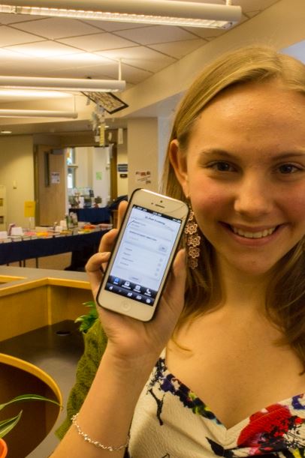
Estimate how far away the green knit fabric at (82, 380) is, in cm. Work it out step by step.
Edge pixels: (97, 318), (64, 434)
True size ~ 26.5 cm
Apparent size = sqrt((97 - 64)**2 + (434 - 318)**2) = 121 px
Focal length ~ 480 px
Distance = focal length * true size / apparent size = 480 * 26.5 / 121 = 105.1 cm
